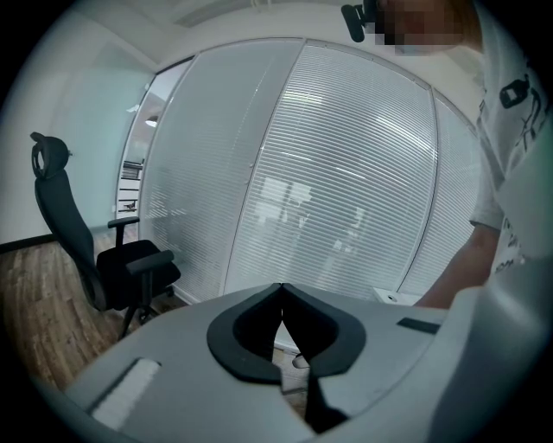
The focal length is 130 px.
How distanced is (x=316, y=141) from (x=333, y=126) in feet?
0.45

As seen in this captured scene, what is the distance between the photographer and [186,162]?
78.1 centimetres

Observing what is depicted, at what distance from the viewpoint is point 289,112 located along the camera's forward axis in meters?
0.63

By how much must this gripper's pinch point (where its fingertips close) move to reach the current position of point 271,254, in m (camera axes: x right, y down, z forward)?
(-0.044, 0.142, 0.621)

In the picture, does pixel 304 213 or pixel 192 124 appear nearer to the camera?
pixel 304 213

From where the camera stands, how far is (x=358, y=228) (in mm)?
634

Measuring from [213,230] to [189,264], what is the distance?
38.8 cm

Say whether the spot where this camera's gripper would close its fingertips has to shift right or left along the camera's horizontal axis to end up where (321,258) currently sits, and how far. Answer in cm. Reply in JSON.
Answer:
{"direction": "right", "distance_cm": 23.3}

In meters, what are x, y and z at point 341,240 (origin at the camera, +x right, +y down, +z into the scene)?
(0.342, 0.109, 0.655)

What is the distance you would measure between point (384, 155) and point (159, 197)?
1.61m

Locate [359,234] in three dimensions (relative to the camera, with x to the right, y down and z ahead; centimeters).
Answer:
(43.6, 7.2, 63.5)

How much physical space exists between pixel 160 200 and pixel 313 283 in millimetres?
1302

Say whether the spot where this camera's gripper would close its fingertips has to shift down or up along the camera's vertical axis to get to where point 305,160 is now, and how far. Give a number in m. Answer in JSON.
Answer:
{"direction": "up", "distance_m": 0.374}

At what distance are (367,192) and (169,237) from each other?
4.622 ft

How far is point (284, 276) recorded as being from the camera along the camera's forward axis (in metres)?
0.73

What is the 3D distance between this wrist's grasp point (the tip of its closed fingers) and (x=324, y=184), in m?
0.63

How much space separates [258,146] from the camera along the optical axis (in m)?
0.69

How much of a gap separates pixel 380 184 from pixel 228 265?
3.341 ft

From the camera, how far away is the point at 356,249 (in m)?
0.64

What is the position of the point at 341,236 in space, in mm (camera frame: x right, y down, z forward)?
(340, 85, 653)

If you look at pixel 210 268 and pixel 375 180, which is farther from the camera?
pixel 210 268

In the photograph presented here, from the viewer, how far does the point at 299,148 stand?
64.9 cm

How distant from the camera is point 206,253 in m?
0.82

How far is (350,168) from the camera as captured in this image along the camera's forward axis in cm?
61.2

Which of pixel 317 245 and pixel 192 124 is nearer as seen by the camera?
pixel 317 245
